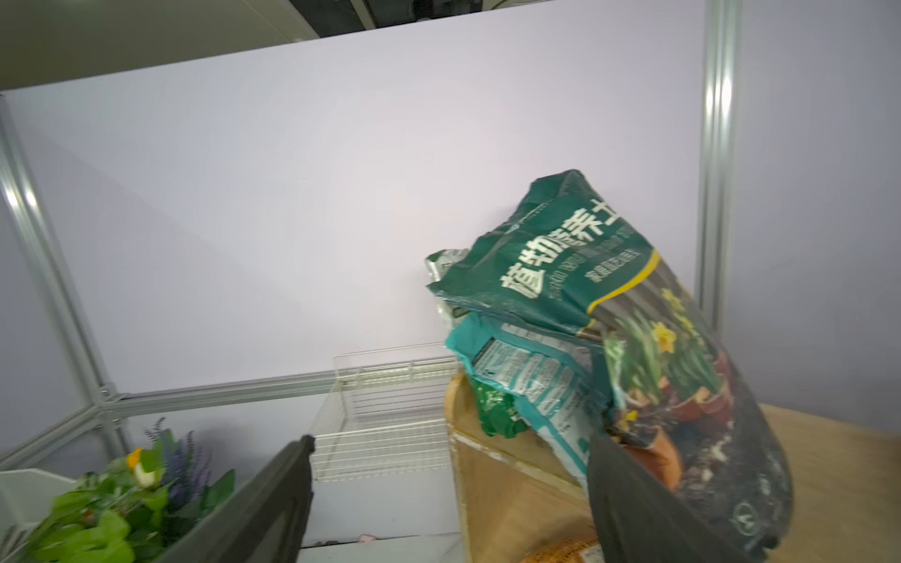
1. In 3D, how far are the fingertips from the dark green fertilizer bag located at 561,272, in centimeters? Number only.
18.7
